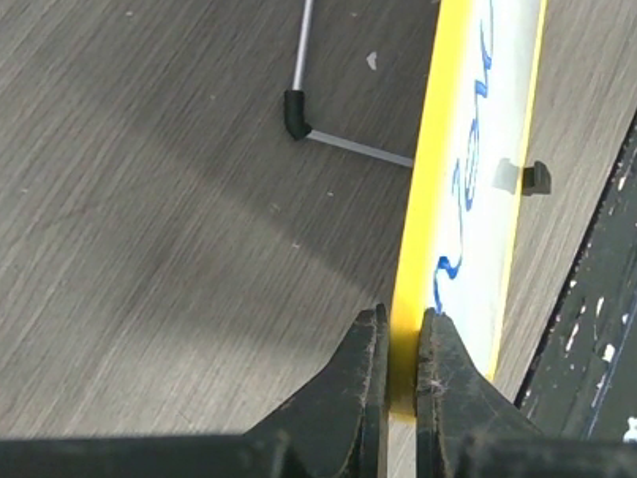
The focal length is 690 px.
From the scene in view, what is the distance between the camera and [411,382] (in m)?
0.099

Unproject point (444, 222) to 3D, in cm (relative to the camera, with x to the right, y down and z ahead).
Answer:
(2.7, -0.3, 14.2)

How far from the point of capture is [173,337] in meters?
0.334

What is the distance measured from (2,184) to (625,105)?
404 millimetres

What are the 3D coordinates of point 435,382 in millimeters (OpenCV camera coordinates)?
(17, 21, 98)

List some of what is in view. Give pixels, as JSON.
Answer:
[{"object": "wire stand", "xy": [309, 19]}]

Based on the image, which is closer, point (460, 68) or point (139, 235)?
point (460, 68)

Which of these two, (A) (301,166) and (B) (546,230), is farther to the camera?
(B) (546,230)

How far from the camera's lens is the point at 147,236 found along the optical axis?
0.333 m

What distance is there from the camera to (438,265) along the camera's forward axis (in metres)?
0.141

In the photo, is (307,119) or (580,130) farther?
(580,130)

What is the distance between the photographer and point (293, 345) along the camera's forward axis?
358 millimetres

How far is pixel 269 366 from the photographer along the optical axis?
35.2 cm

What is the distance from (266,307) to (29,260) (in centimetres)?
10.9

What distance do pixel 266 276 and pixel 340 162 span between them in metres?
0.075

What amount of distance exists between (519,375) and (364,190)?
0.511 feet

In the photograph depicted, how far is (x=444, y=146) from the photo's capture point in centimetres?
13.5

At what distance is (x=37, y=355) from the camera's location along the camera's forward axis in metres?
0.310
